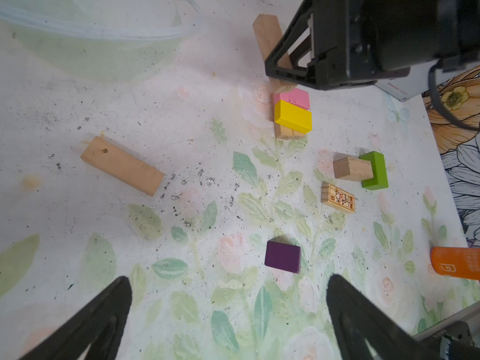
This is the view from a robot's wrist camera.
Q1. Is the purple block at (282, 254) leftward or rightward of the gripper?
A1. right

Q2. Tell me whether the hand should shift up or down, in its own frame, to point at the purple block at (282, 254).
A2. down

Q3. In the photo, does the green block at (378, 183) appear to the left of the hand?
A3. nope

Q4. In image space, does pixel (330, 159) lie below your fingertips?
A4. nope

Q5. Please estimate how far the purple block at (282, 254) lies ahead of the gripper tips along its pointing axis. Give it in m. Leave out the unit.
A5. 0.125

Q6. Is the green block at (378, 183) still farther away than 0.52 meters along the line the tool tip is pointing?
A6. nope

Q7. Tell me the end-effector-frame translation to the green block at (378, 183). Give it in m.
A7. 0.265 to the right, then 0.086 down, then 0.246 forward

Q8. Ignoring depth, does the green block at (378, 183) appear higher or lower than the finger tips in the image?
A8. higher

